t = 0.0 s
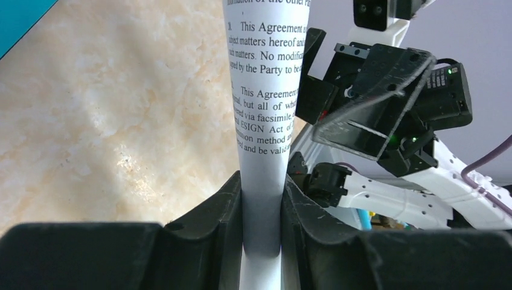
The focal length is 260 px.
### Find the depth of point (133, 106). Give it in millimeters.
Approx. 360 millimetres.

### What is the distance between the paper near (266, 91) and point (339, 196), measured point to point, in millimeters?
Approx. 458 millimetres.

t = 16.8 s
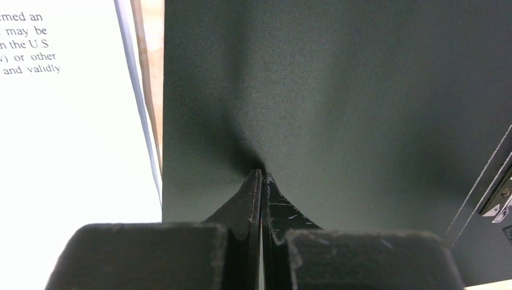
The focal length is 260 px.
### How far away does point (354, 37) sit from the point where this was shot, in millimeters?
Approx. 128 millimetres.

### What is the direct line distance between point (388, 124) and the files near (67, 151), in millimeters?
Approx. 172 millimetres.

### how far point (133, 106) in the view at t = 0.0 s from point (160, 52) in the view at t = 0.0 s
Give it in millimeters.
Approx. 99 millimetres.

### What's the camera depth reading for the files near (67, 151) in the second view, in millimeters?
Approx. 119 millimetres.

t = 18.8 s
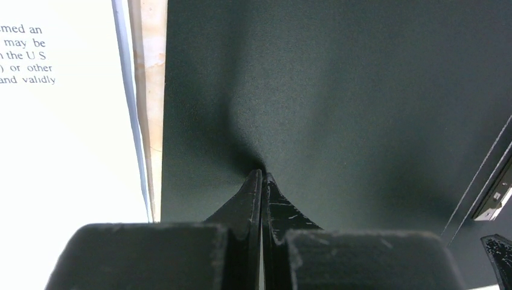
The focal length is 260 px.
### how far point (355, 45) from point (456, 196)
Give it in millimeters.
Approx. 167 millimetres.

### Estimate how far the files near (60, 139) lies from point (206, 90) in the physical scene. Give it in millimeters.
Approx. 68 millimetres.

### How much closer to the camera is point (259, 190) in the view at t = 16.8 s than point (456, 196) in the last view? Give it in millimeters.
99 millimetres.

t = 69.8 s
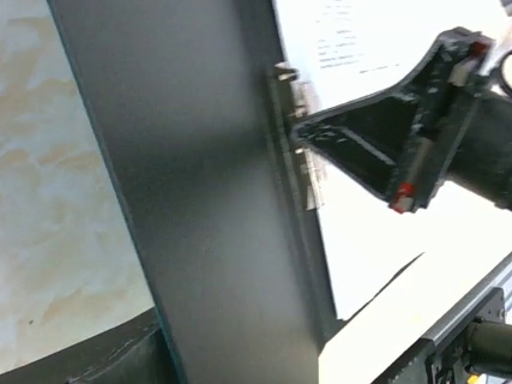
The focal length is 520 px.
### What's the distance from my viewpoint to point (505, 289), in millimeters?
Approx. 661 millimetres.

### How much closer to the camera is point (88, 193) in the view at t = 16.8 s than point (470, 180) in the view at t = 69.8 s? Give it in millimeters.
138 millimetres.

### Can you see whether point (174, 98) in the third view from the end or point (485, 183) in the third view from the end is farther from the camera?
Point (485, 183) in the third view from the end.

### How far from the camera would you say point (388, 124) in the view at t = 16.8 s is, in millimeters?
Approx. 159 millimetres.

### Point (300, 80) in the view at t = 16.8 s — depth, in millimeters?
Approx. 132 millimetres.

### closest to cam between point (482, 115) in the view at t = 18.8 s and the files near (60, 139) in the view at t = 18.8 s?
The files near (60, 139) in the view at t = 18.8 s.

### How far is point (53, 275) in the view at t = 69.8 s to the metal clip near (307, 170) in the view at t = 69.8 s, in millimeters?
Approx. 176 millimetres.

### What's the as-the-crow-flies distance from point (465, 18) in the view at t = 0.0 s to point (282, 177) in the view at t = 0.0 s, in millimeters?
Approx. 640 millimetres.

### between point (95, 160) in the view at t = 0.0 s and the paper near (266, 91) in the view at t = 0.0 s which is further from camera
Point (95, 160) in the view at t = 0.0 s.

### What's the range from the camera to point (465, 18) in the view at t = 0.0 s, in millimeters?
Approx. 525 millimetres.

